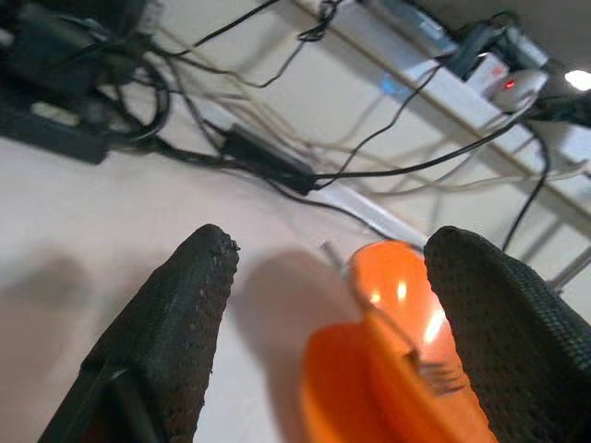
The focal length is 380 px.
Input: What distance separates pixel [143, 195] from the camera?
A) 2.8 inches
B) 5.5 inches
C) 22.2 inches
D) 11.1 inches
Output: D
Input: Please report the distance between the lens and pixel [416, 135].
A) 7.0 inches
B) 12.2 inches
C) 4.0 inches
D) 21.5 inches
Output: D
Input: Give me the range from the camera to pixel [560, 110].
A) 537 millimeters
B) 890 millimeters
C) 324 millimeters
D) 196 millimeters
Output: A
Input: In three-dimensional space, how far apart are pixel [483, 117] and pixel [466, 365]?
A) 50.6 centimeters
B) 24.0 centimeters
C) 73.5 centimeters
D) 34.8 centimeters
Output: A
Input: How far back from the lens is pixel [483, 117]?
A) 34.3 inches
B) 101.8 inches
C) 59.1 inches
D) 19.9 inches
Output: D
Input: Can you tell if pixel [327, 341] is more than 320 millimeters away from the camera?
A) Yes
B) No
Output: B
